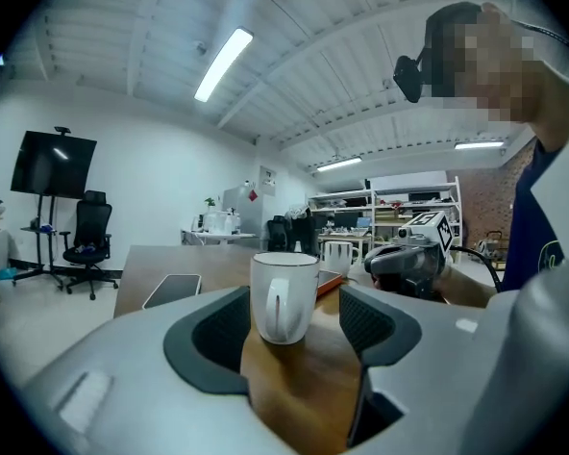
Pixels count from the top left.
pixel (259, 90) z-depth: 157 centimeters.
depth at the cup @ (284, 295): 11 centimeters.
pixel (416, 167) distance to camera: 275 centimeters.
